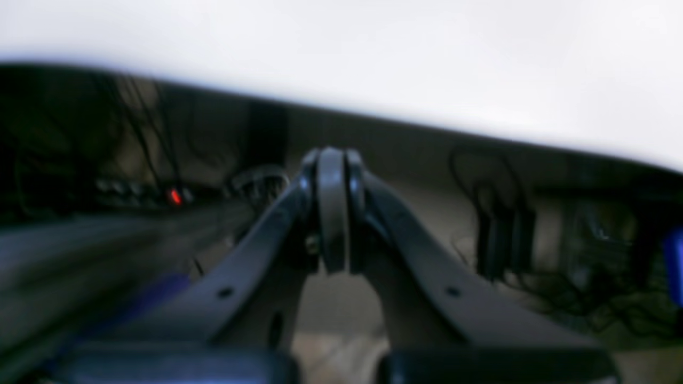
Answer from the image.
Query: Is it more than 5 inches from the camera to point column 445, row 87? Answer in JSON.
Result: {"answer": true}
Query: Is it more than 3 inches from the camera to point column 617, row 95? Answer in JSON.
Result: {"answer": true}
Query: Is it more than 10 inches from the camera to point column 399, row 22? Answer in JSON.
Result: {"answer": false}
